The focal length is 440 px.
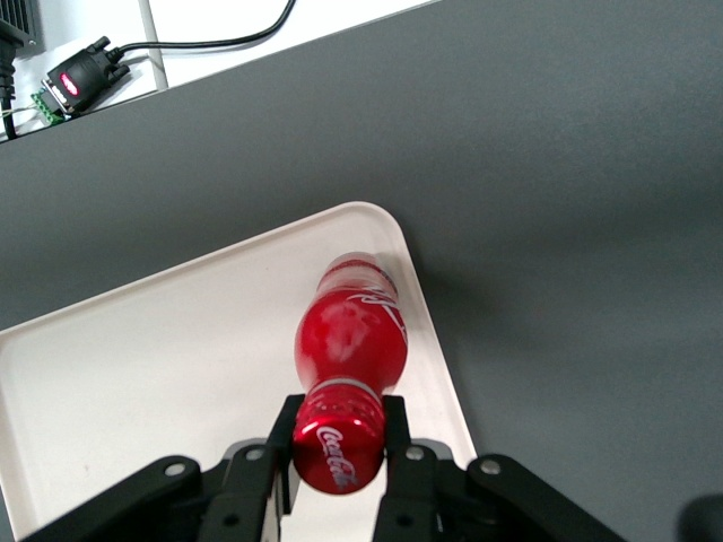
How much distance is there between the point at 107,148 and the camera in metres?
0.342

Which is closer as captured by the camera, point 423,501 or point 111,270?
point 423,501

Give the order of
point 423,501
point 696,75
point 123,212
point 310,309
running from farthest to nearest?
1. point 123,212
2. point 696,75
3. point 310,309
4. point 423,501

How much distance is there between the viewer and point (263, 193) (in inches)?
12.78

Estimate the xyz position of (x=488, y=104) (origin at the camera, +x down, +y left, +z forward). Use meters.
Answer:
(-0.117, -0.085, 0.302)

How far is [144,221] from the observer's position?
338mm

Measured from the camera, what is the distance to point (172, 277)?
13.18 inches

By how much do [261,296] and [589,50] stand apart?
28.6 cm

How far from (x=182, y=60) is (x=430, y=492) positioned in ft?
1.185

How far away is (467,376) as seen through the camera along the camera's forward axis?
0.305 m

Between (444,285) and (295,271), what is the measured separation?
10.8cm

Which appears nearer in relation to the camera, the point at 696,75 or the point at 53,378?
the point at 696,75

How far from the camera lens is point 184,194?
13.13 inches

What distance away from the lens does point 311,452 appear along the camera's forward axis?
0.118 meters

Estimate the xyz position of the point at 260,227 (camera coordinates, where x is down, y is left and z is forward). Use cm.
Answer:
(-3.3, 7.9, 32.5)

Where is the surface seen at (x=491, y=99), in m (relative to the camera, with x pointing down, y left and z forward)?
(-0.120, -0.087, 0.301)

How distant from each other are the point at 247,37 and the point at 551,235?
0.871 feet

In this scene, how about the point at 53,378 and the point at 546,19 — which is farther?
the point at 53,378

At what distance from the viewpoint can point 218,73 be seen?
1.080ft

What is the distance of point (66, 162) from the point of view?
34.7 centimetres

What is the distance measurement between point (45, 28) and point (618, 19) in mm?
435

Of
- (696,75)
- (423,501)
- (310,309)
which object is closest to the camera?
(423,501)

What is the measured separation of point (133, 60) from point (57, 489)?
35.0cm
